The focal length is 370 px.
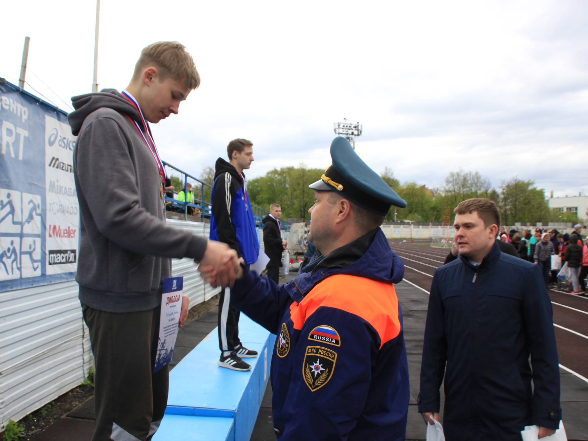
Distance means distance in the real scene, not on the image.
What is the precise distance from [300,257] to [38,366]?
2008 cm

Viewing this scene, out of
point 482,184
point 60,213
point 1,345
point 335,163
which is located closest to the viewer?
point 335,163

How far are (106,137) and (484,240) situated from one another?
2439 mm

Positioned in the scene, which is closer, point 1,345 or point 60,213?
point 1,345

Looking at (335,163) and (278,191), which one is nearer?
(335,163)

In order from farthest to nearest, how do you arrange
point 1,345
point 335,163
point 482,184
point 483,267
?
point 482,184 → point 1,345 → point 483,267 → point 335,163

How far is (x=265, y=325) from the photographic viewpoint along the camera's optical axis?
1.70 meters

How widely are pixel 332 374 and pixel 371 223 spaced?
610 mm

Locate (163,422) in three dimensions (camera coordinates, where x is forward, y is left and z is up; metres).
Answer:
(2.59, 0.94, -1.46)

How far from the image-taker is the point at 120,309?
138 centimetres

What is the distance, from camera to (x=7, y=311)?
3.04 metres

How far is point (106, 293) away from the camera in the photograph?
1.38 metres

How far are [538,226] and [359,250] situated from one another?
58.6 m

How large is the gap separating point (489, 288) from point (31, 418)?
406 cm

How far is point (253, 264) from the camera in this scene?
6.88 ft

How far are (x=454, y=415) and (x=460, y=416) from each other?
0.15ft

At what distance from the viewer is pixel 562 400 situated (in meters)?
4.52

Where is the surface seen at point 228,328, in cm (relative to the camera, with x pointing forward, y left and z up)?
(362, 66, -108)

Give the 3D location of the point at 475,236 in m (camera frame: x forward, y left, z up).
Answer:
(2.63, -1.28, -0.11)

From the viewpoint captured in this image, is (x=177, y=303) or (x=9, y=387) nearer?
(x=177, y=303)

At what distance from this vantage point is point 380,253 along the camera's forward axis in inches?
53.6

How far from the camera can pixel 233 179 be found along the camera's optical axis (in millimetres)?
3452

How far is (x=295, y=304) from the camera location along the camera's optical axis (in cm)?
133
